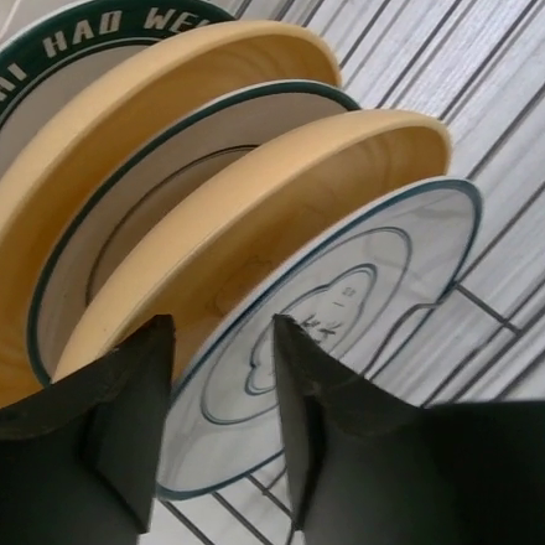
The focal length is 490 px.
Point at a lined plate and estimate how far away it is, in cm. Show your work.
Position in the image: (68, 283)
Edges: (29, 324), (303, 80)
Span in the image = √((303 − 29)² + (324 − 80)²) = 367 px
True span ≈ 12.3 cm
Depth = focal length × true span ÷ span in the image = 490 × 12.3 ÷ 367 = 16.4 cm
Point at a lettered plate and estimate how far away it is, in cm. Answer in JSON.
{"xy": [66, 51], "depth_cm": 15.6}
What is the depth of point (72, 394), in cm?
8.5
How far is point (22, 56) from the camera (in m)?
0.148
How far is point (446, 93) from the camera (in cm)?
26.4
